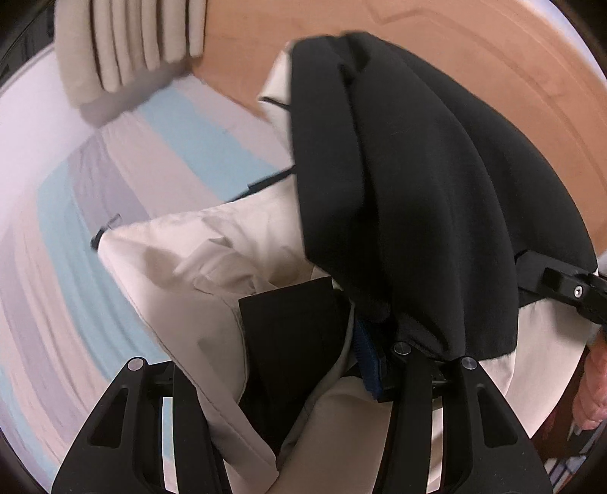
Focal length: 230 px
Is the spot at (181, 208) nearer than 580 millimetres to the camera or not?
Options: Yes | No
Yes
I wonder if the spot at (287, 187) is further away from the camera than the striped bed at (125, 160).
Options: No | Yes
No
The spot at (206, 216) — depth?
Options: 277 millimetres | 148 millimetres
148 millimetres
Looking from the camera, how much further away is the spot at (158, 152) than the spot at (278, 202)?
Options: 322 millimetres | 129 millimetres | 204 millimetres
322 millimetres
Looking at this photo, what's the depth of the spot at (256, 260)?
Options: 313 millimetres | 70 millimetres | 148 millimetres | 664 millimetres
148 millimetres
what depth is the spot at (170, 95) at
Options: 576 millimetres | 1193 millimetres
576 millimetres
